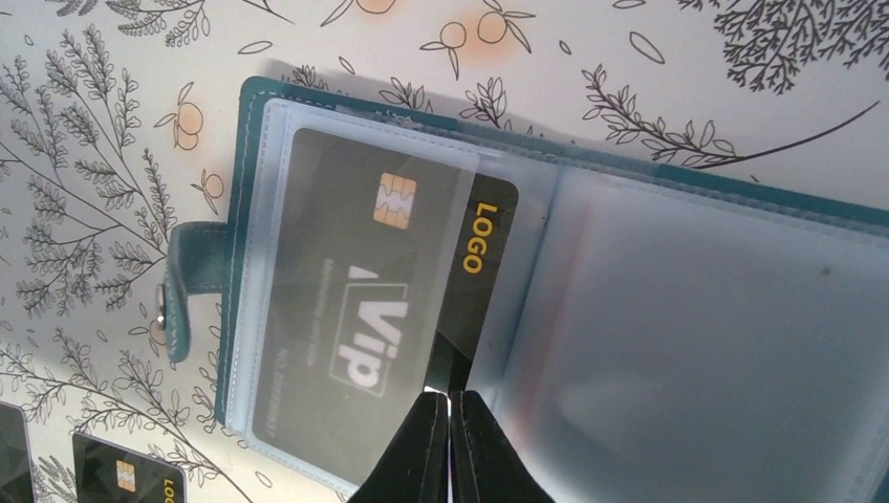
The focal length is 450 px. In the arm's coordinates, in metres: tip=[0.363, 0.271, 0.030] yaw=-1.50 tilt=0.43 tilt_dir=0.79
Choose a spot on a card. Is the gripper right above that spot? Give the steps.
Card: pixel (122, 477)
Spot straight below the gripper: (479, 379)
Offset right in the picture: about -0.136 m
Offset up in the picture: about -0.054 m
Picture right, in the arm's axes = (cos(yaw), sin(yaw)) = (cos(-1.50), sin(-1.50)) = (0.071, -0.997)
Picture up, in the arm's axes = (-sin(yaw), cos(yaw)) = (0.997, 0.071)
Move = offset right * picture right + offset up * picture up = -0.136 * (0.071, -0.997) + (-0.054) * (0.997, 0.071) = (-0.063, 0.132) m
Target = tip + move = (0.363, 0.271) + (-0.063, 0.132) = (0.300, 0.403) m
Length of the move = sqrt((-0.063)^2 + 0.132^2) = 0.146 m
Lined up (within 0.02 m)? 0.146 >= 0.02, so no
